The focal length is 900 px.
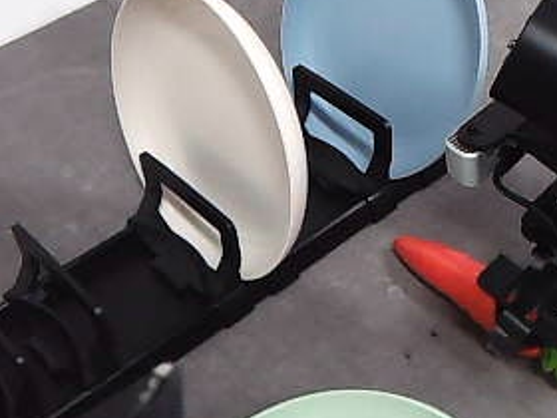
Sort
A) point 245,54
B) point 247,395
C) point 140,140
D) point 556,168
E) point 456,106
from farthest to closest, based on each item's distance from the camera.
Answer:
1. point 140,140
2. point 456,106
3. point 247,395
4. point 245,54
5. point 556,168

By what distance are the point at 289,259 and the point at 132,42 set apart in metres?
0.183

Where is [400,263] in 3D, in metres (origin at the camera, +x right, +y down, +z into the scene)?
(0.087, 0.039, 0.640)

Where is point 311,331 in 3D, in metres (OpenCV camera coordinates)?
(0.022, 0.083, 0.610)

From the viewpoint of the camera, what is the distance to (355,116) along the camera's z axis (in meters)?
0.658

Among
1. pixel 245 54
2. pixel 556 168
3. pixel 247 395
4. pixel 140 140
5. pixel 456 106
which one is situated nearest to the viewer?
pixel 556 168

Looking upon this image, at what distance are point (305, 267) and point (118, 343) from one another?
0.138m

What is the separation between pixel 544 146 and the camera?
453 millimetres

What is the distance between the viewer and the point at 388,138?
644 mm

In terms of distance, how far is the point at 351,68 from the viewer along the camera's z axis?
0.691 m

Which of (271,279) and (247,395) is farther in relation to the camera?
(271,279)

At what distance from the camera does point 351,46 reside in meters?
0.691

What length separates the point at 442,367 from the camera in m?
0.574

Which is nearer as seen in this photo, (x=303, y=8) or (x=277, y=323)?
(x=277, y=323)

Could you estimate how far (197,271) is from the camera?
63.6 centimetres

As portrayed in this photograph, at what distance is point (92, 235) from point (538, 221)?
0.368 meters

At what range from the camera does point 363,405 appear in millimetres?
538

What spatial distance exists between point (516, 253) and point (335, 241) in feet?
0.432

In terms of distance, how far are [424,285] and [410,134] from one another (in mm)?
115

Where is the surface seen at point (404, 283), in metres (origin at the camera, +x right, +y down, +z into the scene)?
(0.088, 0.053, 0.628)

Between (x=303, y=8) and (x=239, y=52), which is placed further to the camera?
(x=303, y=8)

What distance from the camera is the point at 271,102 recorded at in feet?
1.692

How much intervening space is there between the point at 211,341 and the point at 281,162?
0.453 ft
